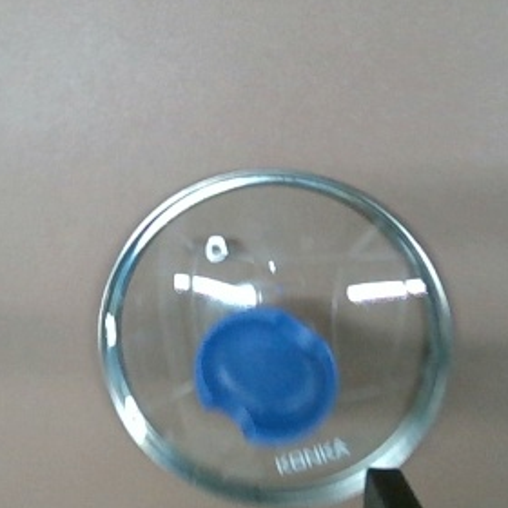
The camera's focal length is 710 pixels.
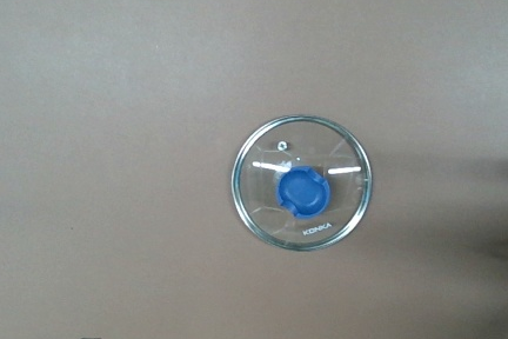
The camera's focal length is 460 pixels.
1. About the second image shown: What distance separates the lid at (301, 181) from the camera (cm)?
52.4 centimetres
